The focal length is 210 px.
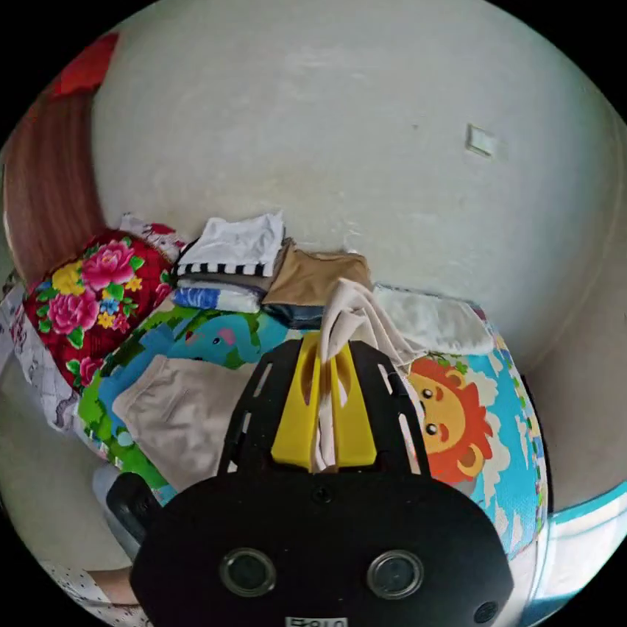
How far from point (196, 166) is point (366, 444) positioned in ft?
4.159

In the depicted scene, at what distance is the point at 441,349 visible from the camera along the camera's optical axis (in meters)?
0.664

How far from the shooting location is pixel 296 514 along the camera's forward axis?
3.6 centimetres

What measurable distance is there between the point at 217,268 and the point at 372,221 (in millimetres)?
686

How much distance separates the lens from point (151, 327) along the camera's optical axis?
72.9 cm

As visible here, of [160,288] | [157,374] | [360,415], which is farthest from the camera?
[160,288]

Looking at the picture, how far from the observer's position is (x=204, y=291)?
2.650 ft

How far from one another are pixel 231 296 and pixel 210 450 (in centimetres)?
57.4

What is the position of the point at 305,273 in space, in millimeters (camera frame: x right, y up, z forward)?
(-35, 161, 829)

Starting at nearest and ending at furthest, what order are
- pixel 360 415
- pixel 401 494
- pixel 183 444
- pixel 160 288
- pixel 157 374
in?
pixel 401 494
pixel 360 415
pixel 183 444
pixel 157 374
pixel 160 288

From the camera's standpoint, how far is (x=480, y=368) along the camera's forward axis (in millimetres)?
601

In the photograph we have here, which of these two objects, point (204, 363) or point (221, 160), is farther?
point (221, 160)

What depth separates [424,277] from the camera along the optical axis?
3.180ft

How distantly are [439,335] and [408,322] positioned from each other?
5.23 inches

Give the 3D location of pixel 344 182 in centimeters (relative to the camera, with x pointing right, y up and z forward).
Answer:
(12.4, 56.6, 79.5)

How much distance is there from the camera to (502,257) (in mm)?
785

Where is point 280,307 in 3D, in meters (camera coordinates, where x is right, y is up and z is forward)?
(-0.117, 0.020, 0.717)

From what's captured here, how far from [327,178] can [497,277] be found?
1006mm

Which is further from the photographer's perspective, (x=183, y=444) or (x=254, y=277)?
(x=254, y=277)

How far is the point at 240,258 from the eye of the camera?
742mm

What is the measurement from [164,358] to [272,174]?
854 mm

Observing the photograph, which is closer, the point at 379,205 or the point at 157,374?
the point at 157,374

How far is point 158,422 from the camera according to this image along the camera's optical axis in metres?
0.415
